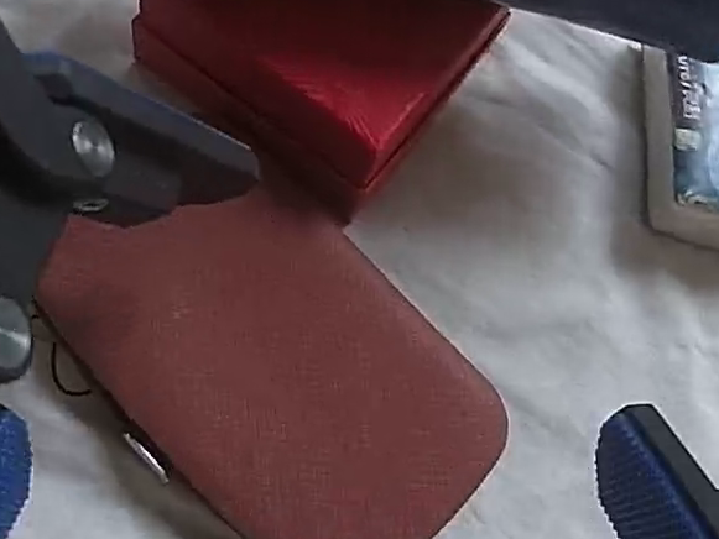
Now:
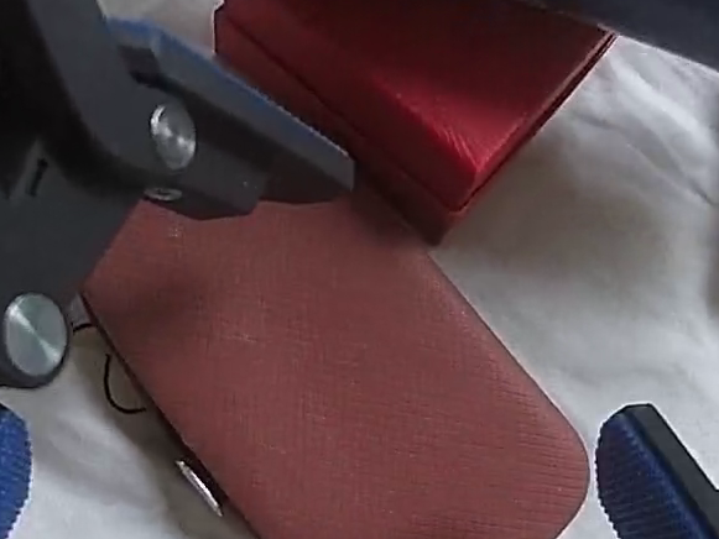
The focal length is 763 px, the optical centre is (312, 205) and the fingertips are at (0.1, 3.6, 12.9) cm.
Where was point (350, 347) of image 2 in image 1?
[274, 321]
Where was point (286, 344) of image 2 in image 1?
[215, 323]
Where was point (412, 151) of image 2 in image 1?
[320, 136]
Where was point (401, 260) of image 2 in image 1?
[316, 238]
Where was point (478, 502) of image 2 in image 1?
[409, 457]
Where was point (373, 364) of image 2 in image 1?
[297, 334]
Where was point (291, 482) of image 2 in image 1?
[231, 449]
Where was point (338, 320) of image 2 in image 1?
[262, 297]
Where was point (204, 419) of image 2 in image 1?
[146, 396]
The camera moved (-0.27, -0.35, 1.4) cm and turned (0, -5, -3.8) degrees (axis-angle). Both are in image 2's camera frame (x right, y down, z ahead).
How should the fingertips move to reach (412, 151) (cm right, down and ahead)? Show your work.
Same point in image 1: (320, 136)
Lens distortion: small
Corrected for the turn = (320, 136) rotated by (0, 5, 3.8) degrees = (391, 139)
Disparity in x = 391 - 412 = -21 px
Pixels from centre = 391 - 312 = 79 px
Depth = (focal length × move right - pixels from centre × move ahead) / disparity = (763 × (-0.27) - 79 × 1.4) / (-21) = (-206.01 - 110.6) / (-21) = -316.61 / (-21) = 15.1 cm
Right of the camera = (x - centre x) × depth / focal length = (412 - 312) × 15.1 / 763 = 2.0 cm
Down from the camera = (y - centre y) × depth / focal length = (151 - 205) × 15.1 / 763 = -1.1 cm
From the fingertips = (right, down, depth) - fingertips = (2.0, -1.1, 15.1) - (0.1, 3.6, 12.9) = (1.9, -4.7, 2.2) cm
Between the fingers? no
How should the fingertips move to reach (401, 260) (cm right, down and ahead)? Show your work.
Same point in image 1: (316, 238)
Lens distortion: small
Corrected for the turn = (316, 238) rotated by (0, 5, 3.8) degrees = (381, 241)
Disparity in x = 381 - 401 = -20 px
Pixels from centre = 381 - 312 = 69 px
Depth = (focal length × move right - pixels from centre × move ahead) / disparity = (763 × (-0.27) - 69 × 1.4) / (-20) = (-206.01 - 96.6) / (-20) = -302.61 / (-20) = 15.1 cm
Right of the camera = (x - centre x) × depth / focal length = (401 - 312) × 15.1 / 763 = 1.8 cm
Down from the camera = (y - centre y) × depth / focal length = (260 - 205) × 15.1 / 763 = 1.1 cm
From the fingertips = (right, down, depth) - fingertips = (1.8, 1.1, 15.1) - (0.1, 3.6, 12.9) = (1.7, -2.5, 2.2) cm
Between the fingers? no
